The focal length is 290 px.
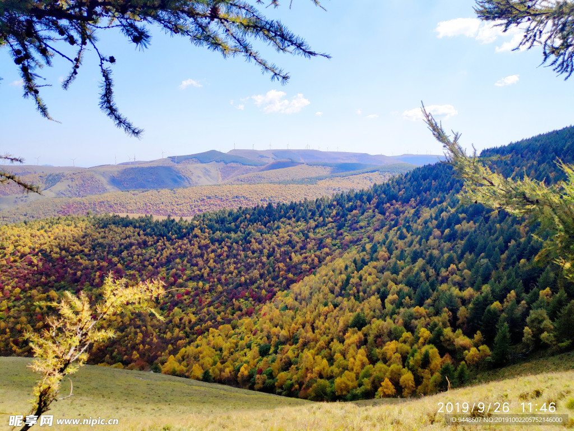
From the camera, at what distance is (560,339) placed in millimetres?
42031

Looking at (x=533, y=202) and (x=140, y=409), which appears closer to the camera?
(x=533, y=202)

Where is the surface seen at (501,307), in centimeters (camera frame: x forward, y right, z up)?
(6178, 4622, -1983)

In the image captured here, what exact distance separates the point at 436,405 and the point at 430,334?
5494cm

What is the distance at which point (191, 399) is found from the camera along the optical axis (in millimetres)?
41188

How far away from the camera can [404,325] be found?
71.6m

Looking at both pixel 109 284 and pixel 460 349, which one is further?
pixel 460 349

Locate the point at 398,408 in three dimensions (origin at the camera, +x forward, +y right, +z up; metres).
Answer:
(18.25, 7.07, -12.27)

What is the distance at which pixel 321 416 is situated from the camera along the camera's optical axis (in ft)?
63.2

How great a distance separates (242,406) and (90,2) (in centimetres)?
4411

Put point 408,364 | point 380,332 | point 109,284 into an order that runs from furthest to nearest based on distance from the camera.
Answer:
point 380,332
point 408,364
point 109,284

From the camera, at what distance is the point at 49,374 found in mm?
7293

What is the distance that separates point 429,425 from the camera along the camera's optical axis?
14.0 m

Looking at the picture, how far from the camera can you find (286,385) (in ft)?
217

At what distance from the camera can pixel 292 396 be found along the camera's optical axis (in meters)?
65.4

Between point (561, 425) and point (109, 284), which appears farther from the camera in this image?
point (561, 425)

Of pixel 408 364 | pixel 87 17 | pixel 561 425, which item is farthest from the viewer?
pixel 408 364

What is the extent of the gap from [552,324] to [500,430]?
45.6m

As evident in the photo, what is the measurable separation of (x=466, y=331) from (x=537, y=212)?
64203mm

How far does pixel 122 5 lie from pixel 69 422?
1049 inches

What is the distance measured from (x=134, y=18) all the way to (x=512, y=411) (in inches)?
822

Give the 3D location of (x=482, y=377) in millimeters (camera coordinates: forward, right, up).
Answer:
(47469, 32273, -26717)

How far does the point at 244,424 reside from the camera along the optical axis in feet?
65.6
